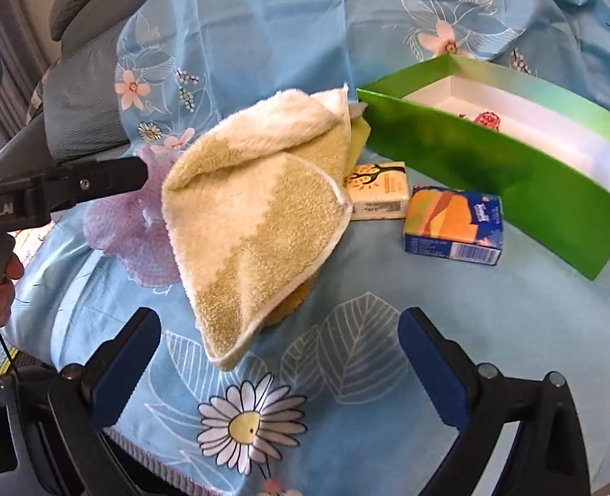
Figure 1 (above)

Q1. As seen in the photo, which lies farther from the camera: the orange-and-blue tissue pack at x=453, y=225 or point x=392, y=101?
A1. It would be point x=392, y=101.

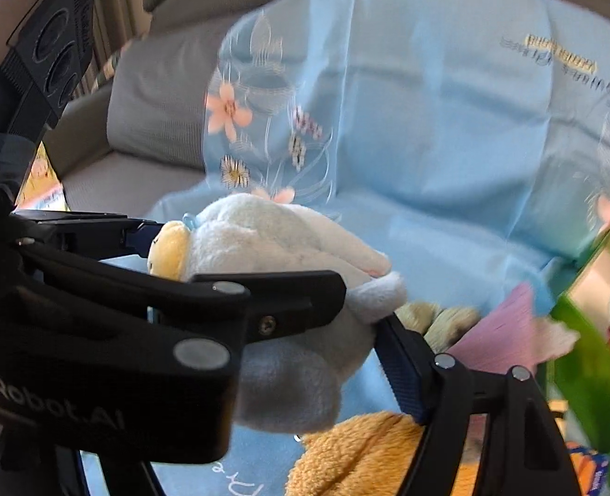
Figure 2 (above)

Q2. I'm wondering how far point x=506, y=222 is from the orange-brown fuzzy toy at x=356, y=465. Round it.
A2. roughly 30 cm

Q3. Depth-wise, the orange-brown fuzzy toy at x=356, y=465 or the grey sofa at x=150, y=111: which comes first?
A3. The orange-brown fuzzy toy, it seems.

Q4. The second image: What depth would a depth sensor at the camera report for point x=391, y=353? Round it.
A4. It's about 9 cm away.

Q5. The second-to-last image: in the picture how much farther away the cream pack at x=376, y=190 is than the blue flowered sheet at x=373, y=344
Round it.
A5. 5 cm more distance.

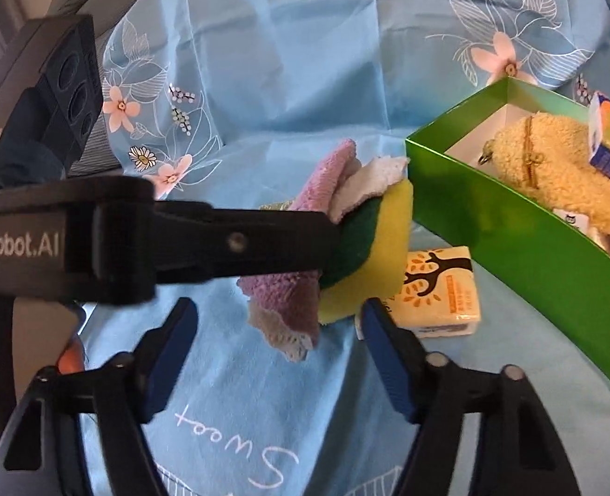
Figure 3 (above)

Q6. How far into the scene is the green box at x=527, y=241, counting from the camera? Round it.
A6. It's roughly 12 cm from the lens.

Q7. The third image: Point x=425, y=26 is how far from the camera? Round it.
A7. Looks like 20 cm.

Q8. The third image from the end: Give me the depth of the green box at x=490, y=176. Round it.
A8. Estimated at 18 cm.

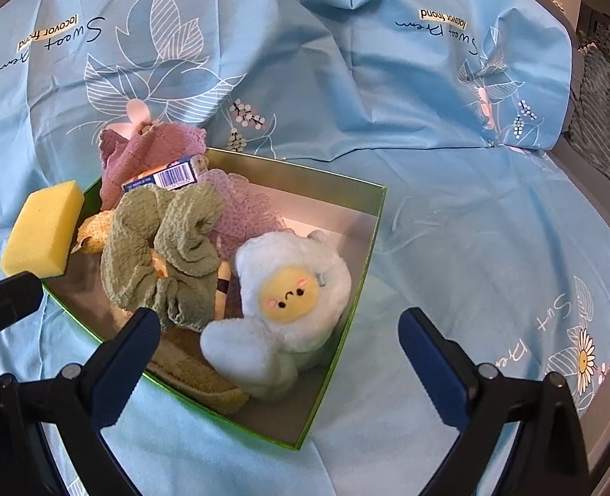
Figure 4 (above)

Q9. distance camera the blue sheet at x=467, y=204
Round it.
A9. Depth: 32 cm.

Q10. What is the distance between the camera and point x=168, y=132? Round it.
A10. Its depth is about 23 cm.

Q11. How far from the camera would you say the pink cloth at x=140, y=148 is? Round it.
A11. It's 22 cm away.

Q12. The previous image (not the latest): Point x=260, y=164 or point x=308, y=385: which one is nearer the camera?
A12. Point x=308, y=385, I think.

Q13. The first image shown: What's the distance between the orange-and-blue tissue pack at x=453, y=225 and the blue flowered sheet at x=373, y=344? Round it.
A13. 9 cm or so.

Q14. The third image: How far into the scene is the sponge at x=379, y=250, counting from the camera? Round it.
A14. Its depth is about 13 cm.

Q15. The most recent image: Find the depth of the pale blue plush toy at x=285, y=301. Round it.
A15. Estimated at 13 cm.

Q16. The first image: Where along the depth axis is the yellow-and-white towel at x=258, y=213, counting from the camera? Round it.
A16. Roughly 19 cm.

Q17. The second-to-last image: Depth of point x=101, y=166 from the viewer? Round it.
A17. About 49 cm.

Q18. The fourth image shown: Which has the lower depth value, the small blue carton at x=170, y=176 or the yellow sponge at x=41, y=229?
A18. Closer: the yellow sponge

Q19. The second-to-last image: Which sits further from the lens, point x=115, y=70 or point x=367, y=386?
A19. That would be point x=115, y=70.

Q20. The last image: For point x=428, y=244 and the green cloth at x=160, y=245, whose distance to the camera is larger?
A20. Probably point x=428, y=244.

